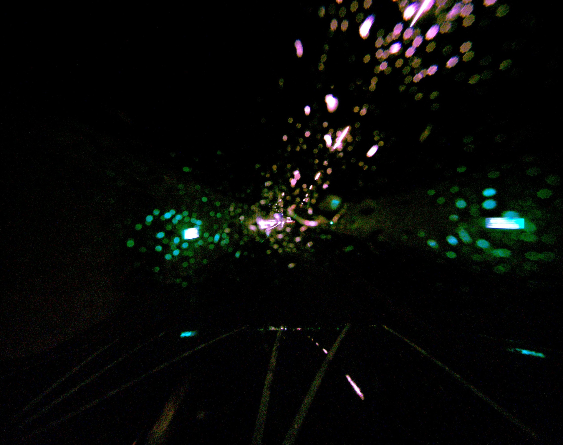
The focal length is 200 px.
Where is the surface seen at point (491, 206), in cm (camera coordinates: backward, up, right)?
(-620, 57, 656)

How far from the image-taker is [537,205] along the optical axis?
16.6ft

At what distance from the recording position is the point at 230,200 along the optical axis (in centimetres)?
1097

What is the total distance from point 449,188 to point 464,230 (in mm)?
1784

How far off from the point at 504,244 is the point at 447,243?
2149 millimetres

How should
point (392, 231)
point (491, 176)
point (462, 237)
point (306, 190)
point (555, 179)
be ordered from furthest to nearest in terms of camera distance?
point (306, 190)
point (392, 231)
point (462, 237)
point (491, 176)
point (555, 179)

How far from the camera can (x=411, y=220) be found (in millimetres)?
10338

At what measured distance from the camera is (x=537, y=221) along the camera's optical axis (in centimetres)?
506

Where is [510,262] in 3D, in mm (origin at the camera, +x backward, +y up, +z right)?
(-5668, -1084, 6529)

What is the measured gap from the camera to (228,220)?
1059 centimetres

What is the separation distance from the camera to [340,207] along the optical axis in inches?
997

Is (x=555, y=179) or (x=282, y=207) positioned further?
(x=282, y=207)

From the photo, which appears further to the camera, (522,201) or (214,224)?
(214,224)

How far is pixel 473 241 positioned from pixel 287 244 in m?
10.7

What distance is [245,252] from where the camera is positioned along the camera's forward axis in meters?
11.4

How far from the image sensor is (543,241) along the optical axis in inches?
195

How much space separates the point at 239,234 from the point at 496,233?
11879 millimetres

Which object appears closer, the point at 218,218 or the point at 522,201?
the point at 522,201

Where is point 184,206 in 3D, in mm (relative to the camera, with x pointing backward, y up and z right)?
(-5868, 536, -2914)

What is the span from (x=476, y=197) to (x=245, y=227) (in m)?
12.9

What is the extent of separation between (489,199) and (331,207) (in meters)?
25.3

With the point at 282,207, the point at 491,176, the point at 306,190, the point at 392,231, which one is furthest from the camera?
the point at 282,207

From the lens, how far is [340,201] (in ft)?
82.2
